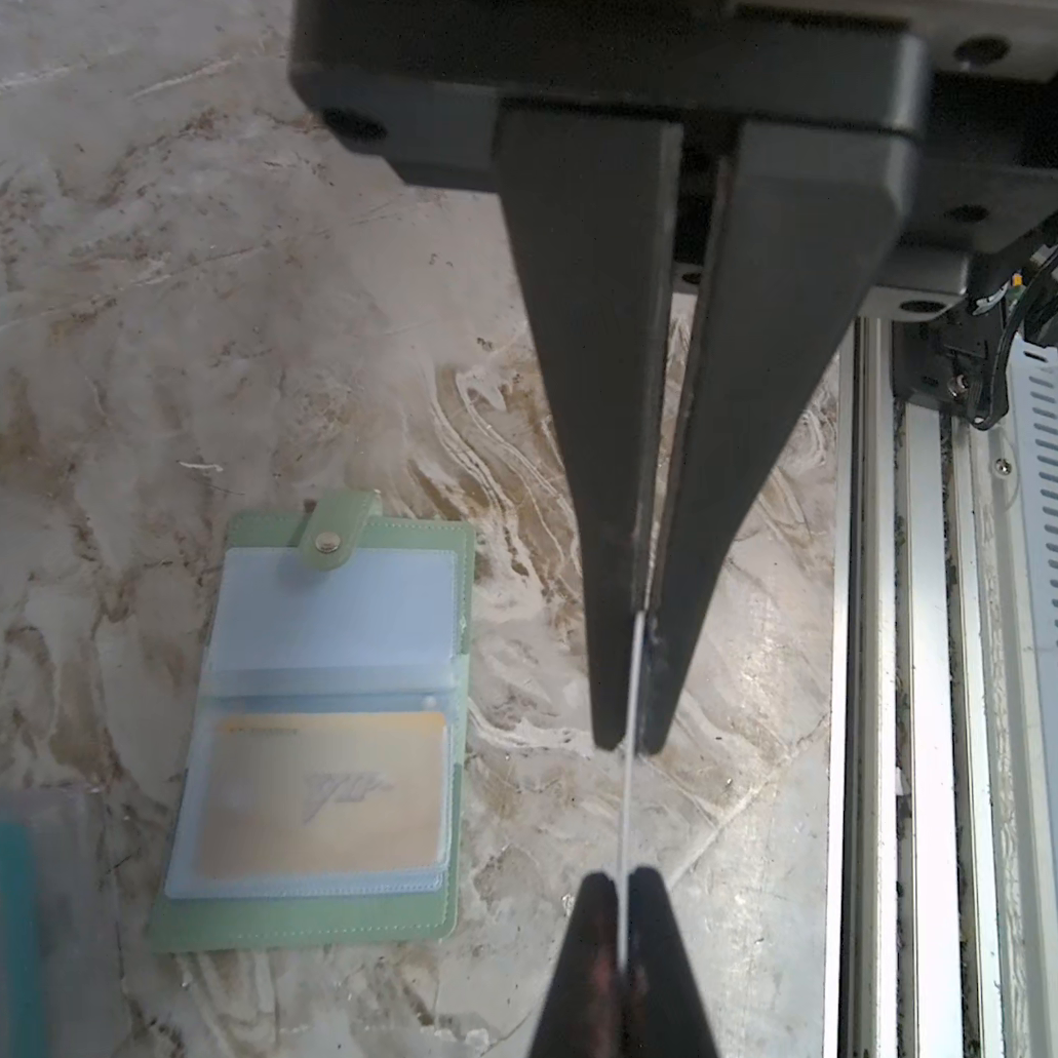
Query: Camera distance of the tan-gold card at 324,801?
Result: The tan-gold card at 324,801 has a depth from the camera of 26.3 cm.
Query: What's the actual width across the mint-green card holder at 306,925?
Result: The real width of the mint-green card holder at 306,925 is roughly 10.2 cm.
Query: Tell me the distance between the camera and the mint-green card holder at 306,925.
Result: The mint-green card holder at 306,925 sits 25.1 cm from the camera.
